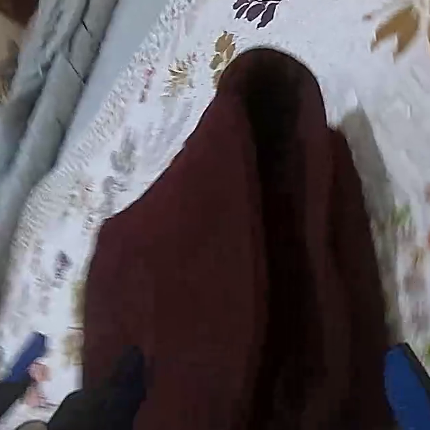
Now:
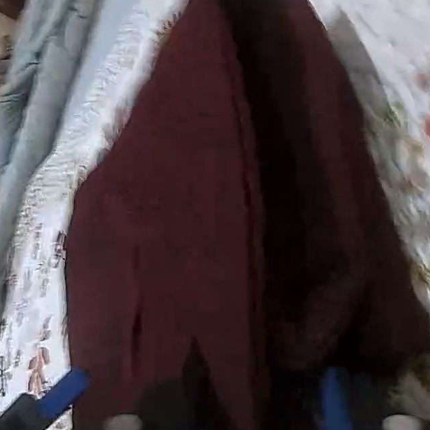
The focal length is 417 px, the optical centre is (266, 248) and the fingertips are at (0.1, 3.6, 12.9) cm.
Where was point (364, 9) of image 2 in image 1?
[383, 112]
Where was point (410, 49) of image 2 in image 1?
[421, 161]
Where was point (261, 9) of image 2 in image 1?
[283, 112]
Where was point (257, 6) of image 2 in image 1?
[280, 107]
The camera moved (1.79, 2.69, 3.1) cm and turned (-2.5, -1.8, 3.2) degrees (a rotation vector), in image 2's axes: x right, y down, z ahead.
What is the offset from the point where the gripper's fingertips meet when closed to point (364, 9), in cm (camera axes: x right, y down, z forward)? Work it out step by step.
Match in image 1: (383, 112)
Lens distortion: too large to triangulate
Depth ≈ 16.4 cm
Right of the camera ≈ 4.5 cm
Down from the camera ≈ -11.0 cm
Offset = (right, down, depth) - fingertips = (4.5, -11.0, 16.4) - (0.1, 3.6, 12.9) = (4.4, -14.6, 3.5) cm
Between the fingers? no
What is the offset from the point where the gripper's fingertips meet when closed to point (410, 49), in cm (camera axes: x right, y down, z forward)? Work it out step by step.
Match in image 1: (421, 161)
Lens distortion: too large to triangulate
Depth ≈ 14.1 cm
Right of the camera ≈ 5.6 cm
Down from the camera ≈ -7.7 cm
Offset = (right, down, depth) - fingertips = (5.6, -7.7, 14.1) - (0.1, 3.6, 12.9) = (5.5, -11.3, 1.2) cm
Between the fingers? no
